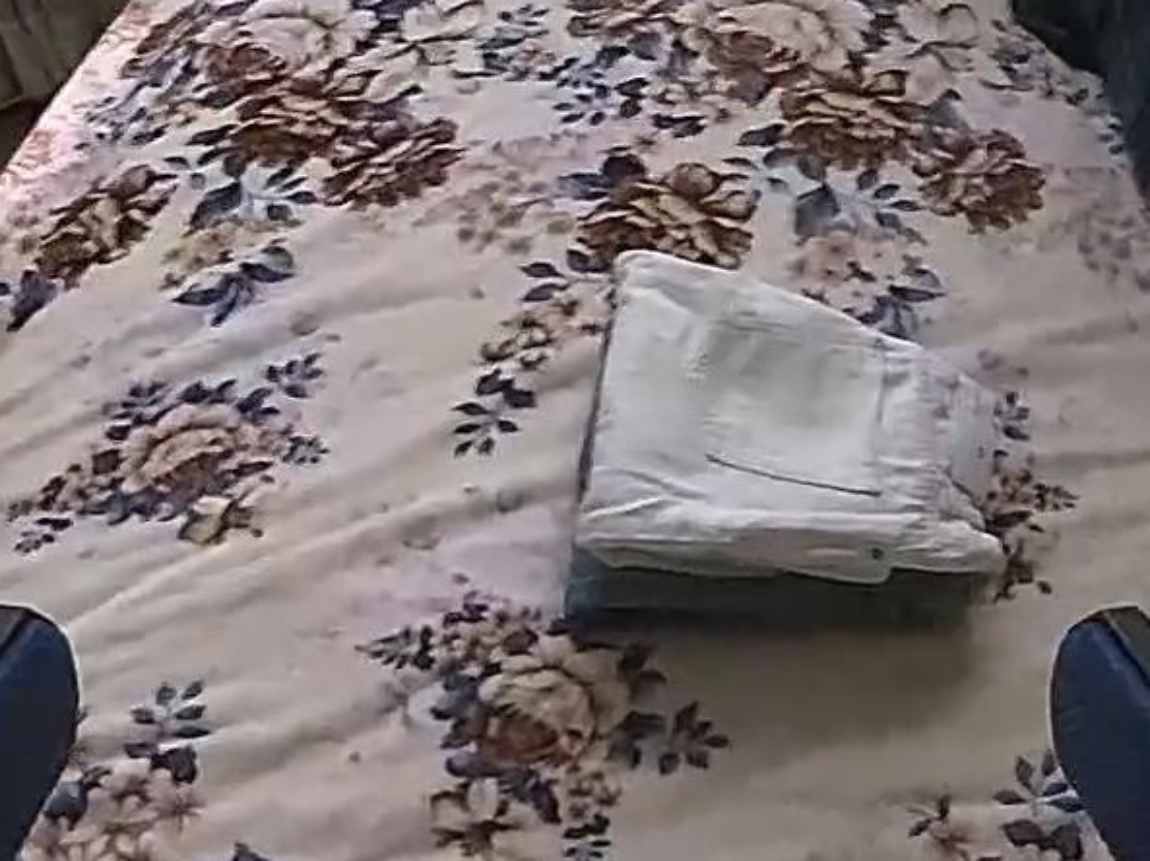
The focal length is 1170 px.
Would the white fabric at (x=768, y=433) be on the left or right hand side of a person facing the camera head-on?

left

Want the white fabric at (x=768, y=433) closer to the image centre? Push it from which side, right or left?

right

